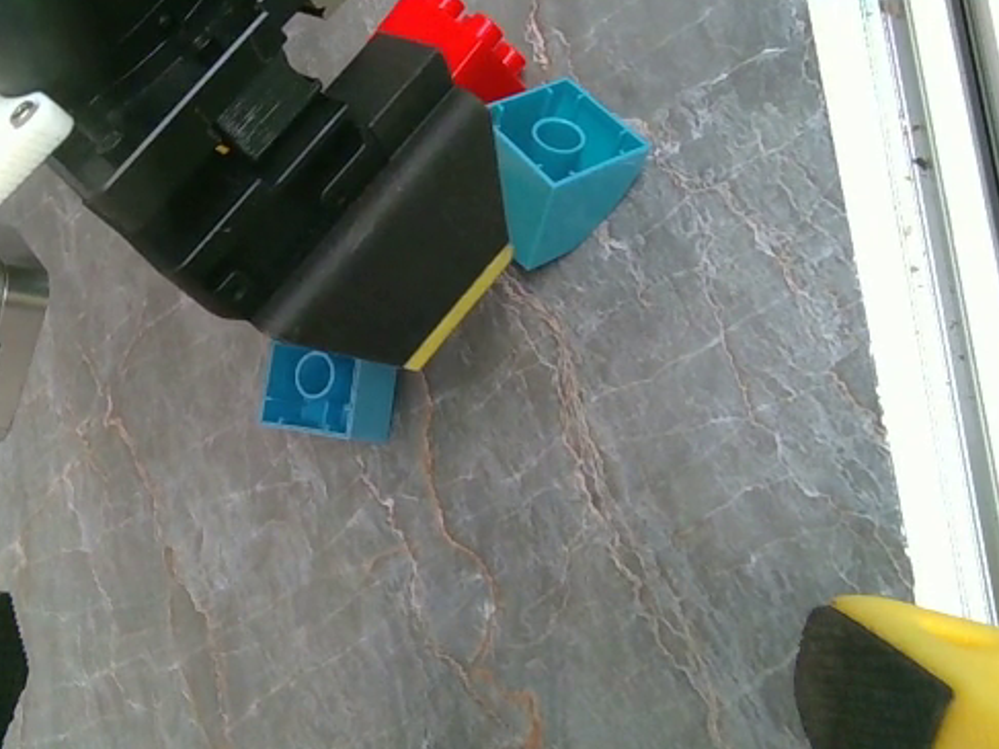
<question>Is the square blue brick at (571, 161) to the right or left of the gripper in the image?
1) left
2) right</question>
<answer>2</answer>
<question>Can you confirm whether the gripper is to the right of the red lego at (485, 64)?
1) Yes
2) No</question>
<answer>2</answer>
